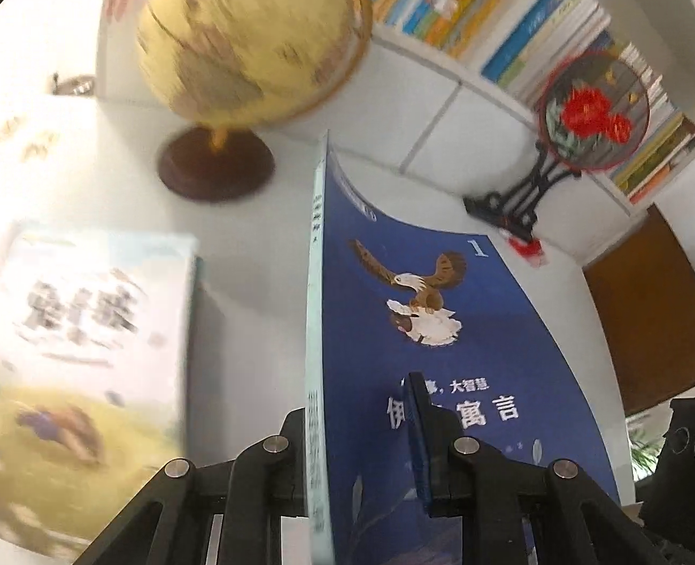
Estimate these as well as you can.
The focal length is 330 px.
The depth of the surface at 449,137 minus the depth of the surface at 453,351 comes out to 26.7 centimeters.
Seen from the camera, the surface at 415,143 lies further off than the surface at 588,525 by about 38.1 centimeters.
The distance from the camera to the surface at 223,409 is 21.0 centimeters.
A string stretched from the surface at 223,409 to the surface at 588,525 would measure 22.3 centimeters.
